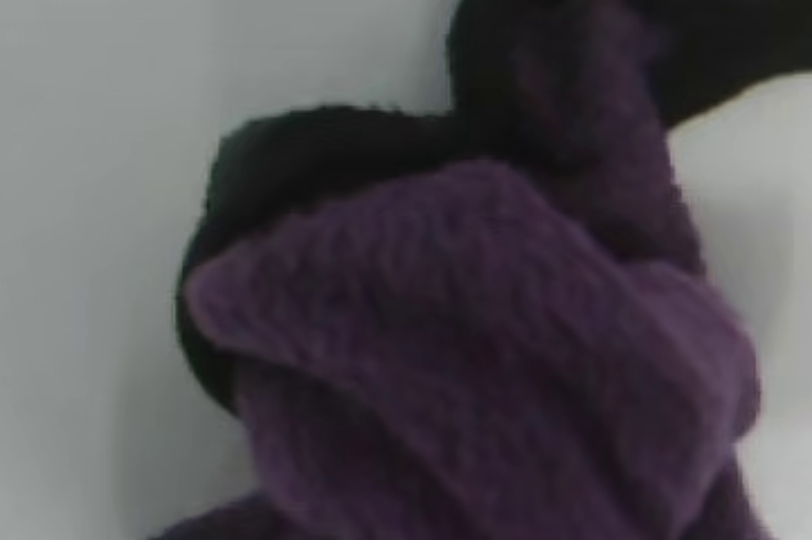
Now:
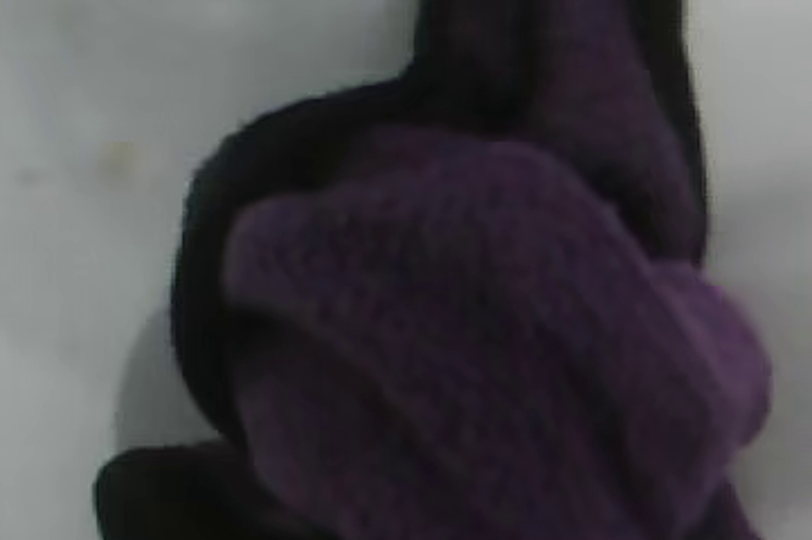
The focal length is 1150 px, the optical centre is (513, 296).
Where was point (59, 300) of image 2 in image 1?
out of view
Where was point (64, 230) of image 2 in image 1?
out of view
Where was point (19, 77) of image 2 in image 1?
out of view
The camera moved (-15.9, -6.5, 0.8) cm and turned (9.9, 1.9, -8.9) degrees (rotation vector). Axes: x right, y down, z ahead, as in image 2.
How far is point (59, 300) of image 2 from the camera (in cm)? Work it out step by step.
Same point in image 1: out of view, so can't triangulate
Depth by eye ≈ 15.5 cm
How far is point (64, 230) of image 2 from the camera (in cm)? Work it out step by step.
Same point in image 1: out of view, so can't triangulate
Depth by eye ≈ 15.4 cm
